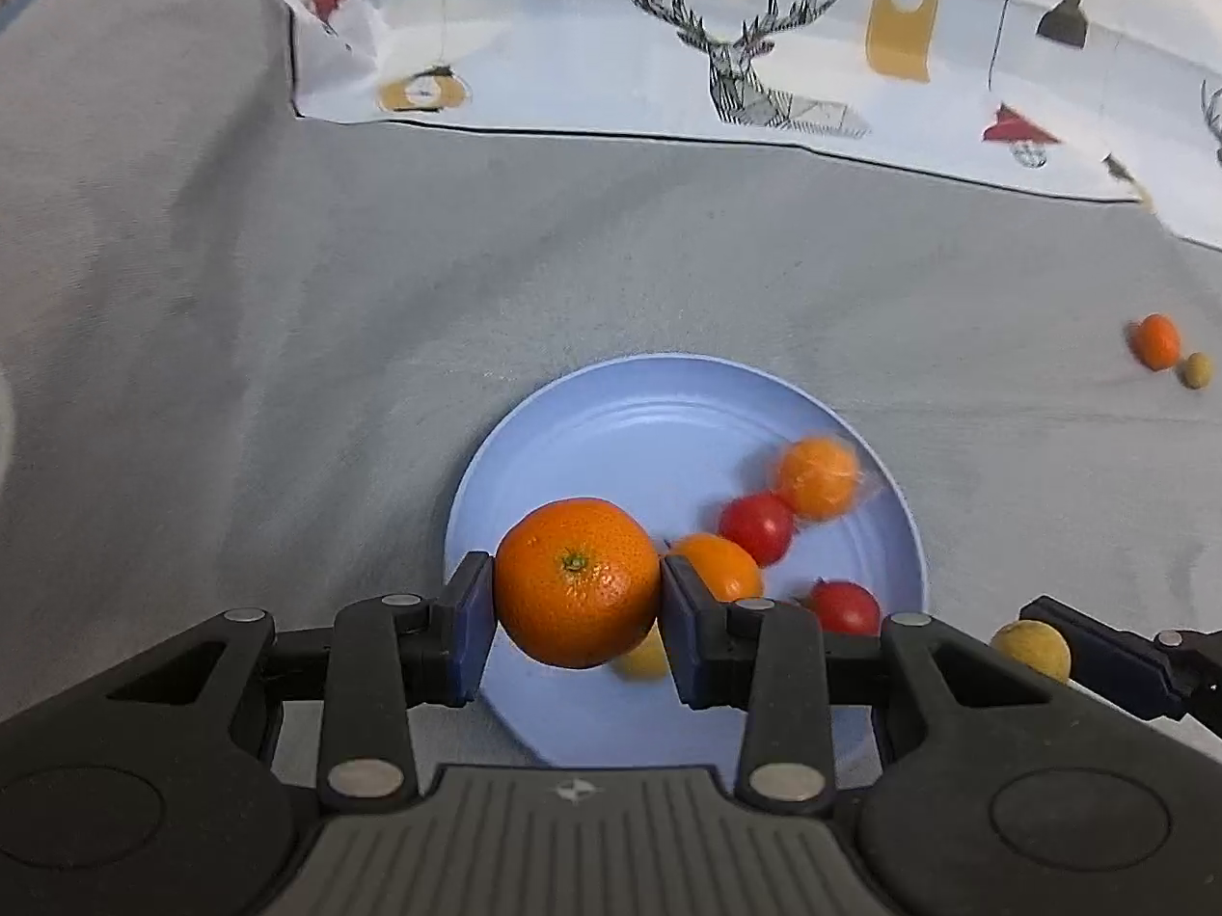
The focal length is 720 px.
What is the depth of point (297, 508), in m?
0.29
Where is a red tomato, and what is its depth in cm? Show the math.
Location: (759, 525)
Opposite edges: (742, 547), (779, 499)
Span in pixels = √((779 − 742)² + (547 − 499)²) = 61 px
Real span ≈ 2.5 cm
Distance from the camera = focal length × real span ÷ span in pixels = 720 × 2.5 ÷ 61 = 29.5 cm
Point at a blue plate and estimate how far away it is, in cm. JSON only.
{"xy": [663, 437], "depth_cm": 31.8}
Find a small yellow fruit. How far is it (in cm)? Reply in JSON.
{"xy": [1038, 637], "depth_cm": 14.5}
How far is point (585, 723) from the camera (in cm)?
24.7
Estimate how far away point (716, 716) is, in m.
0.25
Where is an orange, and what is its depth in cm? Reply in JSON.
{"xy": [578, 572], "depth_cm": 12.9}
